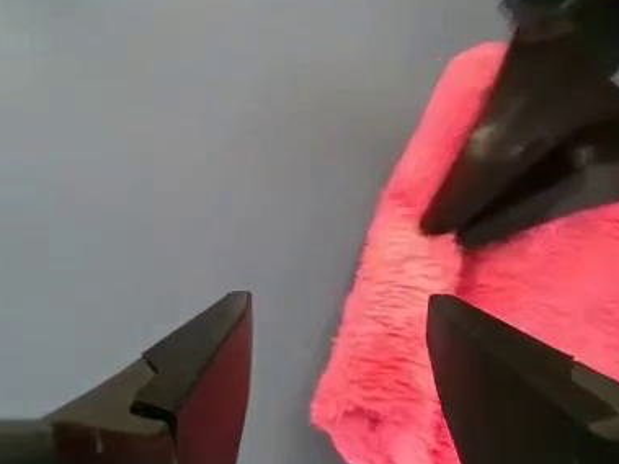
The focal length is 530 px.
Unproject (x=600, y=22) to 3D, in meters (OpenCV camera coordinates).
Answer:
(0.076, -0.055, 0.140)

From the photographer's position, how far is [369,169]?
0.710ft

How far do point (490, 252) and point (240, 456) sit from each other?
11.0cm

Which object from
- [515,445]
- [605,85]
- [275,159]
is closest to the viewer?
[515,445]

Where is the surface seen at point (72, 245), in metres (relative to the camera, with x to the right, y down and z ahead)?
(-0.084, 0.005, 0.183)

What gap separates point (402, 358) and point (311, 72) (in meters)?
0.145

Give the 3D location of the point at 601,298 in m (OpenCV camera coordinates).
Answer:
(0.103, 0.023, 0.189)

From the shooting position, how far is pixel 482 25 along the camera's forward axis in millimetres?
276

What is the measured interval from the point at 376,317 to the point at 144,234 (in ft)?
0.287

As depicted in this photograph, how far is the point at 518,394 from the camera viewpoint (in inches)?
2.81

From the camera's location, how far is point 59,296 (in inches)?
6.78

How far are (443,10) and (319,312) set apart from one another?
0.189 metres

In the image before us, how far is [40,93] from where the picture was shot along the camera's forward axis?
0.729 feet

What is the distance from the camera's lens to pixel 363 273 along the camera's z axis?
18.0 centimetres

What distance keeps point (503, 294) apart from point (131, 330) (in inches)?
4.99

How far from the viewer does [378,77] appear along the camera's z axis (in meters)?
0.247

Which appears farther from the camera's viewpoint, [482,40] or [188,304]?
[482,40]

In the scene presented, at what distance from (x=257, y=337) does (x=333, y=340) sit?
2.5 cm

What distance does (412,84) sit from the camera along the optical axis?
0.246 meters

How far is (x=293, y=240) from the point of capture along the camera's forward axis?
7.64 inches

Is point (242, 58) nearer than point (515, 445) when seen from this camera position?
No

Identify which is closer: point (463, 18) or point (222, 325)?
point (222, 325)

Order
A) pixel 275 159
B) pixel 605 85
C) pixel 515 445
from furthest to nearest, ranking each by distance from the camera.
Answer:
1. pixel 275 159
2. pixel 605 85
3. pixel 515 445
